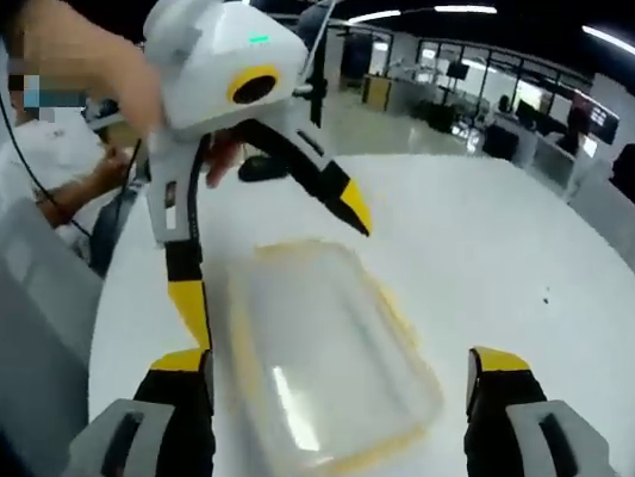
### So is the spot at pixel <492, 103> further from the camera than 580 cm, would you say? Answer yes or no.
No.

### Please tell me the depth of the spot at pixel <439, 105> as seen from the camera.
375.3 cm.

### Is the spot at pixel <483, 160> nearer the camera than the spot at pixel <514, 282>, or is it the reverse?
The spot at pixel <514, 282>.

### Quick one: depth of the spot at pixel <240, 229>?
34.7 cm.

